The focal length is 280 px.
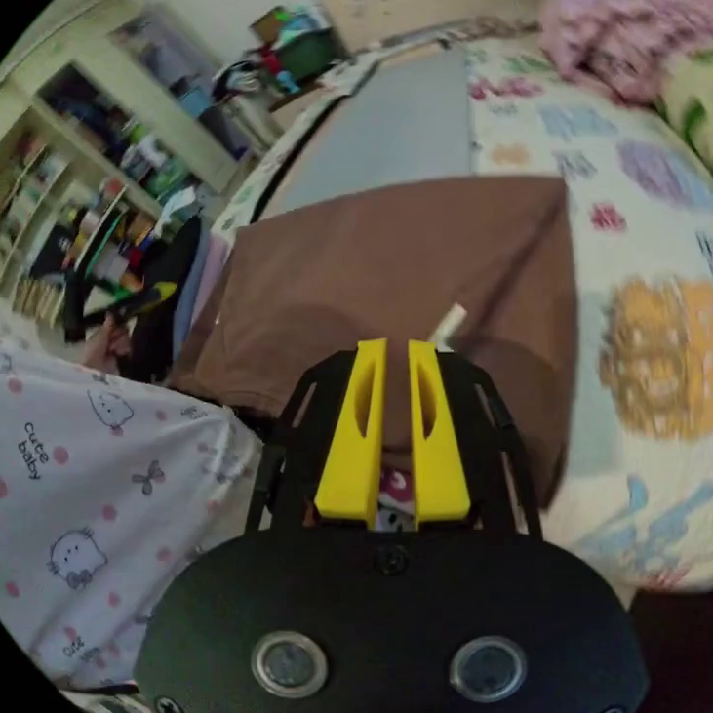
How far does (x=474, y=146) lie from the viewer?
1.294 ft

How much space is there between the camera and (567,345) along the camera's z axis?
0.732 feet

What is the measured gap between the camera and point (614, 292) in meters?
0.216

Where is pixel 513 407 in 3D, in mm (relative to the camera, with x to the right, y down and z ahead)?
(152, 51, 238)

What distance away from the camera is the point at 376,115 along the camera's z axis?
0.628 meters

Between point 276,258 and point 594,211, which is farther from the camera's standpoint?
point 276,258

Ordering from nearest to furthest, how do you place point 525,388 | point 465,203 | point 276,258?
point 525,388 → point 465,203 → point 276,258

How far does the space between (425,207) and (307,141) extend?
73.7 centimetres

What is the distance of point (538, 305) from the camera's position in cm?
25.2

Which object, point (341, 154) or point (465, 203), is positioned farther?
point (341, 154)

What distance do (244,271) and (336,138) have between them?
0.510 m

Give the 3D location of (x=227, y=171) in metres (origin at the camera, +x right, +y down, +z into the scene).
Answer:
(-1.481, -1.981, 2.480)

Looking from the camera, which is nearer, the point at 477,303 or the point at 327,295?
the point at 477,303

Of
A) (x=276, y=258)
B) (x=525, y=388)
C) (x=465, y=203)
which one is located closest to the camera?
(x=525, y=388)

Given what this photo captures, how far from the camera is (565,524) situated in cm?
19.2

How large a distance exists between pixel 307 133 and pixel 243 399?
987 mm

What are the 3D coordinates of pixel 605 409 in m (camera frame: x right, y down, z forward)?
(0.246, 0.055, 0.199)

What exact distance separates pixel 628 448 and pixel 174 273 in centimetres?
89.9

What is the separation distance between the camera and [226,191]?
99.87 inches

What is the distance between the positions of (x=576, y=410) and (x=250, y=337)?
47.9 cm

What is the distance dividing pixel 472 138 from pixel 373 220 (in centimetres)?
28.7

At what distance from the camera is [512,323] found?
264 millimetres

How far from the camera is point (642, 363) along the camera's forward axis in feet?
0.603
